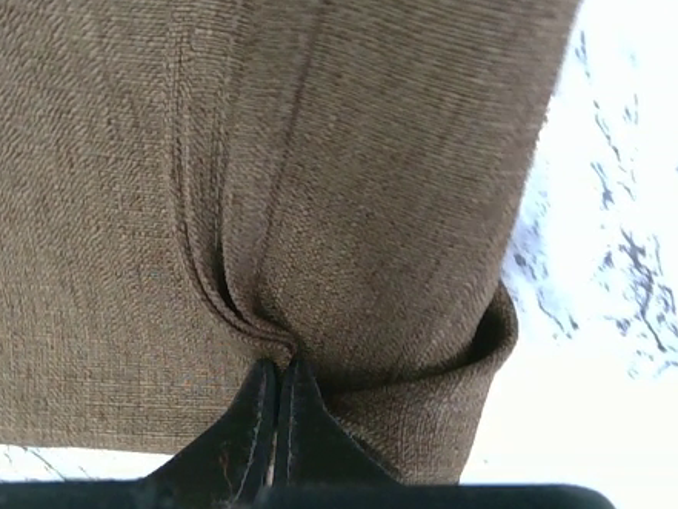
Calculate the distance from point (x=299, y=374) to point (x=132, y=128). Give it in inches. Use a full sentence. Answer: The segment joining point (x=299, y=374) and point (x=132, y=128) has a length of 2.5 in.
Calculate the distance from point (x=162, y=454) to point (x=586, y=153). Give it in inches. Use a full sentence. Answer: The segment joining point (x=162, y=454) and point (x=586, y=153) has a length of 5.1 in.
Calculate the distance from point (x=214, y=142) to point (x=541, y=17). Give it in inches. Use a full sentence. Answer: The segment joining point (x=214, y=142) and point (x=541, y=17) has a length of 2.5 in.
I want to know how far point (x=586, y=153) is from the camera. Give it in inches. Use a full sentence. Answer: From the viewpoint of this photo, point (x=586, y=153) is 4.9 in away.
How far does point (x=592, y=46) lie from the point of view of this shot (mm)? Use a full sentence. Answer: The camera is separated from point (x=592, y=46) by 115 mm.
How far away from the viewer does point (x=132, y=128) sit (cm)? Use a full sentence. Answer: The camera sees point (x=132, y=128) at a depth of 12.2 cm.
